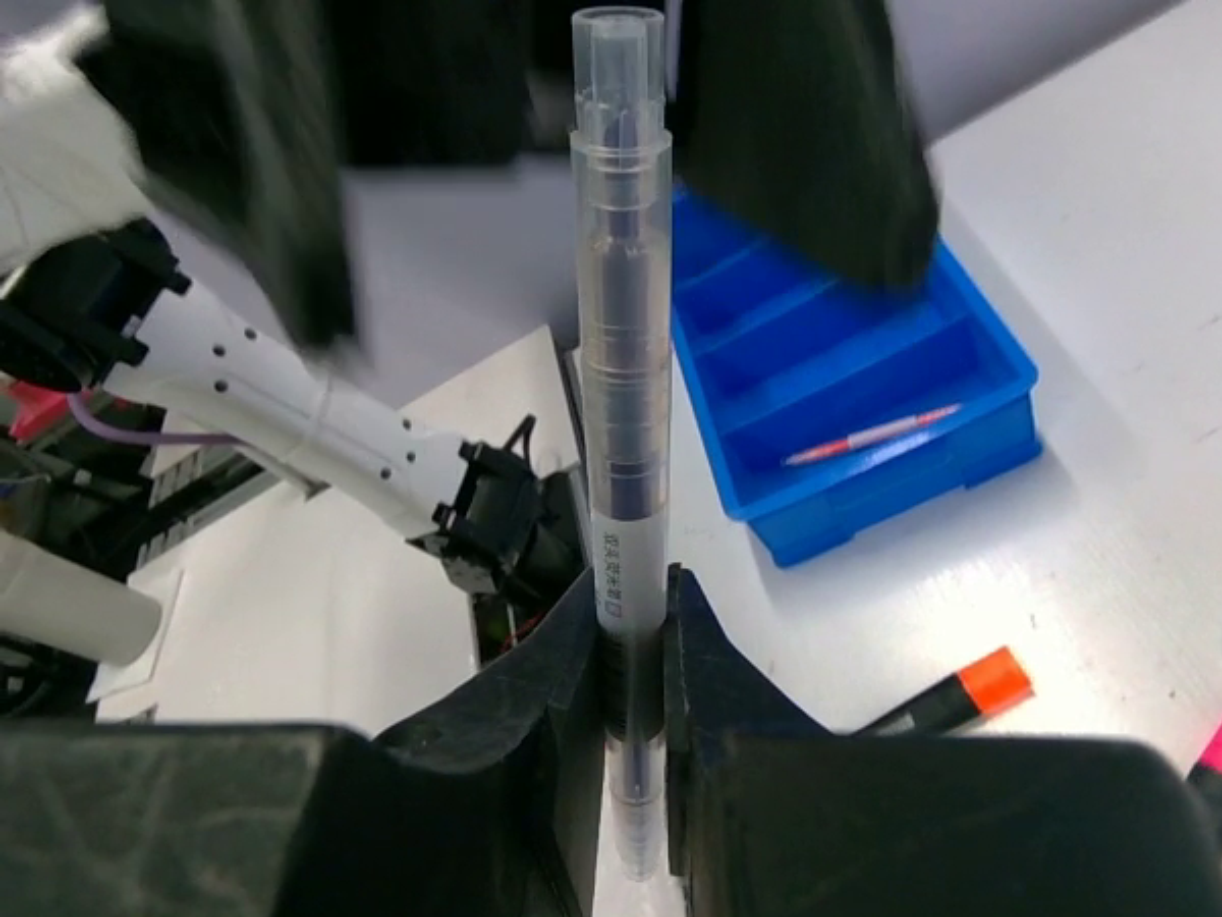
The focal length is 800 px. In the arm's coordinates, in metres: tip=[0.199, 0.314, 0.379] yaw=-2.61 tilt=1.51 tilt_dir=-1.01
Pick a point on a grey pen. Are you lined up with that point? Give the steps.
Grey pen: at (622, 306)
Spot straight below the gripper: (953, 892)
Error right in the picture ≈ 0.033 m (as if seen from straight overhead; perspective puts the point's pixel left of the landing spot)
Error up in the picture ≈ -0.009 m (as if seen from straight overhead; perspective puts the point's pixel above the landing spot)
Picture right, in the arm's axes = (cos(yaw), sin(yaw)) = (cos(-2.61), sin(-2.61)) = (-0.862, -0.507)
Picture up, in the arm's axes = (-sin(yaw), cos(yaw)) = (0.507, -0.862)
Move = error right × picture right + error up × picture up = 0.033 × (-0.862, -0.507) + (-0.009) × (0.507, -0.862) = (-0.033, -0.009) m
Goal = tip + move = (0.199, 0.314) + (-0.033, -0.009) = (0.166, 0.305) m
Distance to move = √((-0.033)² + (-0.009)²) = 0.034 m
Lined up (within 0.02 m)? 0.034 ≥ 0.02, so no
